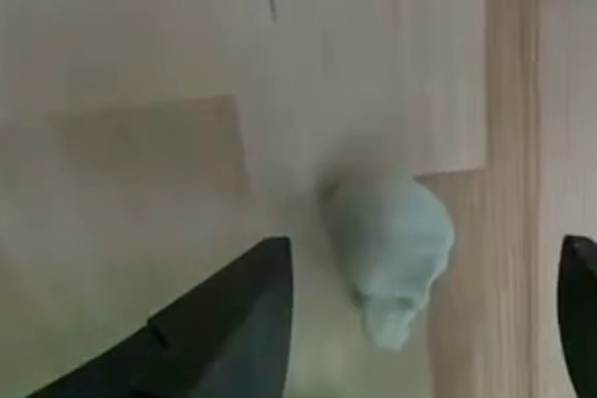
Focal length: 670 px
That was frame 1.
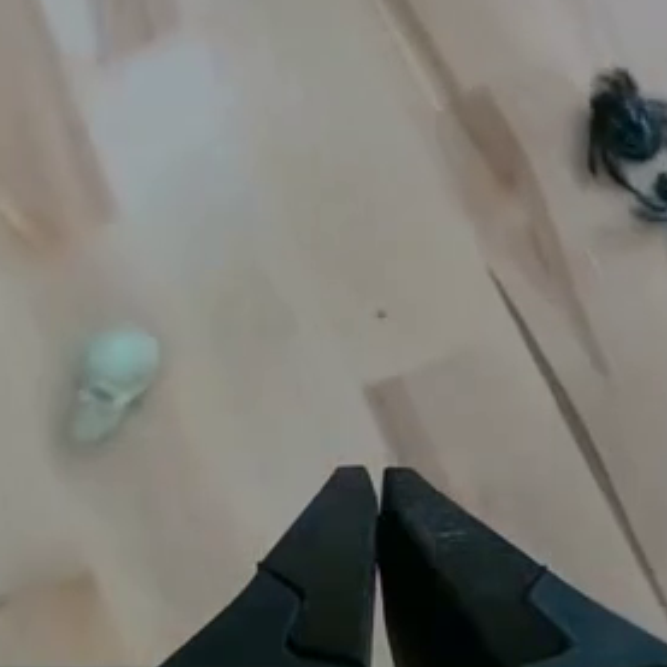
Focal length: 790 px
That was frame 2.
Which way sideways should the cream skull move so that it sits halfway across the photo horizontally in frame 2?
right
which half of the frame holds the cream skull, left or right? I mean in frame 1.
right
